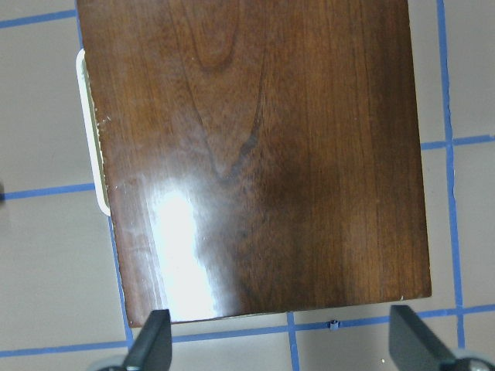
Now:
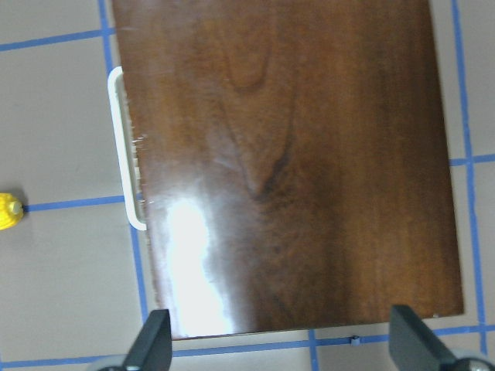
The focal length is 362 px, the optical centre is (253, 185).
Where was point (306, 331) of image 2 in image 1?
[285, 316]
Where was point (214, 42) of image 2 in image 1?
[179, 20]
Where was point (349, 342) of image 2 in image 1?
[328, 326]
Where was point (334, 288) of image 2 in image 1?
[303, 272]
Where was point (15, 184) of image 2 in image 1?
out of view
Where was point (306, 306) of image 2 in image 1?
[275, 290]
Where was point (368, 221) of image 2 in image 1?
[337, 204]
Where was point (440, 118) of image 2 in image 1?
[410, 99]
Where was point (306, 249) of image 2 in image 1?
[275, 232]
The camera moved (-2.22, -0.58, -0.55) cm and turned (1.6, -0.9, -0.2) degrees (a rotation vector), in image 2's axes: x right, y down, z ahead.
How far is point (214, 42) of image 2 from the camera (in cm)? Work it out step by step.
In image 1: (179, 20)
Lens distortion: small
Without the rotation = (179, 20) rotated by (-1.6, 0.9, 0.2) degrees = (186, 32)
Parallax in x = 186 − 214 = -28 px
Pixels from centre = 186 − 253 = -67 px
Depth = (focal length × move right − pixels from centre × move ahead) / parallax = (362 × (-2.22) − (-67) × (-0.55)) / (-28) = (-803.64 − 36.85) / (-28) = -840.49 / (-28) = 30.0 cm
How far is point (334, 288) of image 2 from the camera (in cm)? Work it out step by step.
In image 1: (303, 272)
Lens distortion: small
Without the rotation = (303, 272) rotated by (-1.6, 0.9, 0.2) degrees = (309, 283)
Parallax in x = 309 − 334 = -25 px
Pixels from centre = 309 − 253 = 56 px
Depth = (focal length × move right − pixels from centre × move ahead) / parallax = (362 × (-2.22) − 56 × (-0.55)) / (-25) = (-803.64 − (-30.8)) / (-25) = -772.84 / (-25) = 30.9 cm
